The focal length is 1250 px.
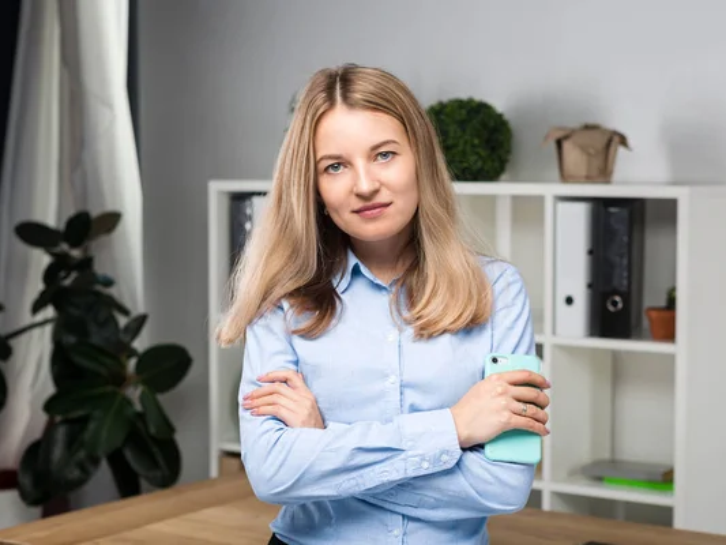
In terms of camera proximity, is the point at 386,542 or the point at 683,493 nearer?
the point at 386,542

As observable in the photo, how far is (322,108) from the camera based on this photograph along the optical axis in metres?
1.71

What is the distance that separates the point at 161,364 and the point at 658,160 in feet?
5.39

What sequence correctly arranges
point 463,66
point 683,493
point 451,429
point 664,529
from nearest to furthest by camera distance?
point 451,429
point 664,529
point 683,493
point 463,66

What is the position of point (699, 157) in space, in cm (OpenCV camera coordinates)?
(92, -31, 341)

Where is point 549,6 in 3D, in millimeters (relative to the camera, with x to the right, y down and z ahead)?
(540, -771, 3630)

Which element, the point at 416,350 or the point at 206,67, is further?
the point at 206,67

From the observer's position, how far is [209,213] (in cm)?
398

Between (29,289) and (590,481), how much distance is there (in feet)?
6.47

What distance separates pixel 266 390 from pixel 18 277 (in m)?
2.62

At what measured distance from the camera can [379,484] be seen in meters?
1.67

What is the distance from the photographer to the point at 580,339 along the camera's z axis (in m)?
3.31

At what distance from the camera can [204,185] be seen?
433 centimetres

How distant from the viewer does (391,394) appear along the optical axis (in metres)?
1.72

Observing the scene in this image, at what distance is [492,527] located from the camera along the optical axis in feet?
8.51

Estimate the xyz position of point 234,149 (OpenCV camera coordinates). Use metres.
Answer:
(-0.43, -0.42, 4.26)

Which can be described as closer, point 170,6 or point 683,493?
point 683,493

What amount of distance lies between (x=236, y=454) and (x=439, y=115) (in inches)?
50.1

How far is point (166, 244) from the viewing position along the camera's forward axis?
14.5ft

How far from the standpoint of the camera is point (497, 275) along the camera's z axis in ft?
5.96

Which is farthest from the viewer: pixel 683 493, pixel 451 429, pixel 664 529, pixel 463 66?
pixel 463 66

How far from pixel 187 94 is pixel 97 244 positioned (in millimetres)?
623

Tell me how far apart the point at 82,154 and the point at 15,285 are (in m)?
0.49
